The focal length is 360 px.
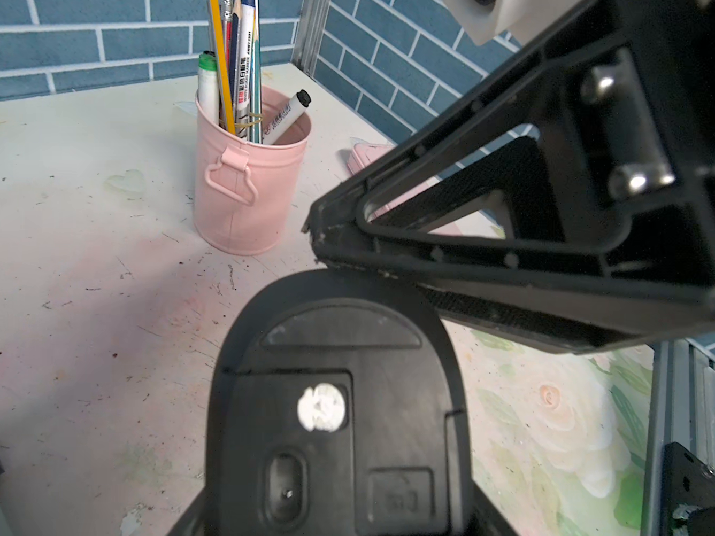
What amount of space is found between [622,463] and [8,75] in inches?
28.66

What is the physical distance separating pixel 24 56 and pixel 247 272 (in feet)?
1.07

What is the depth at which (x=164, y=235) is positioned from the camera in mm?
322

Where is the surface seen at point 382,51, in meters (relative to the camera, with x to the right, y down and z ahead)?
(0.039, -0.335, 0.610)

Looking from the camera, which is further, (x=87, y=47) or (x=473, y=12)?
(x=87, y=47)

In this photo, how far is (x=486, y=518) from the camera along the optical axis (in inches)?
2.69

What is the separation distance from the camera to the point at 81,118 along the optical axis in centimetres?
37.1

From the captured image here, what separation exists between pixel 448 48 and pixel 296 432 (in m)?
0.61

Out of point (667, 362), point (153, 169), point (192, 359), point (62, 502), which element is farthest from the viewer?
point (667, 362)

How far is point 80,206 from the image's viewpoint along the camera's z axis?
308 millimetres

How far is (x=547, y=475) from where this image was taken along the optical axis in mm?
321

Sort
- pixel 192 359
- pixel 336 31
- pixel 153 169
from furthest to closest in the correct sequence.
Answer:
pixel 336 31, pixel 153 169, pixel 192 359

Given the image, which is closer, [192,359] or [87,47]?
[192,359]

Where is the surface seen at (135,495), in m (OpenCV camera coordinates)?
(-0.133, 0.127, 0.204)

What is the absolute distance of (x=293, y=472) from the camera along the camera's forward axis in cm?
6.4

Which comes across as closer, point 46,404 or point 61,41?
point 46,404

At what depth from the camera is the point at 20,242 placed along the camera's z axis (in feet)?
0.88

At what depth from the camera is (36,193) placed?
30.0cm

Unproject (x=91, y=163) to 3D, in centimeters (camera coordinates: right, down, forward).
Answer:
(-26.0, -9.5, 34.1)

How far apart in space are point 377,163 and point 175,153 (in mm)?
372

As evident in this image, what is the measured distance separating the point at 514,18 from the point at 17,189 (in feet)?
1.26

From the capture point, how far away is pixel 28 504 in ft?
0.60

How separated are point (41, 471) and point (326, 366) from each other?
0.23 m
